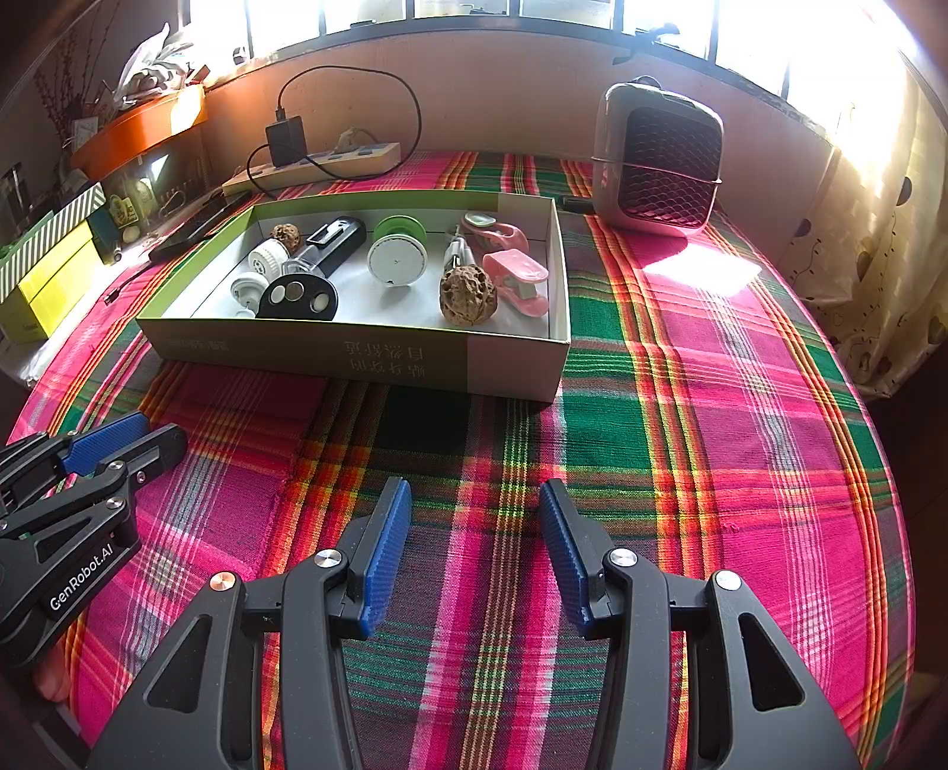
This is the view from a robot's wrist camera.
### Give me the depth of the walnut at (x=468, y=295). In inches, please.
6 inches

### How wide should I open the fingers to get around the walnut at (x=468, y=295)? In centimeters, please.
3 centimeters

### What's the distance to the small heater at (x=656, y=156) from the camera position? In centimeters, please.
21 centimeters

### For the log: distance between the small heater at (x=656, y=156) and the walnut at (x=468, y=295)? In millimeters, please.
204 millimeters

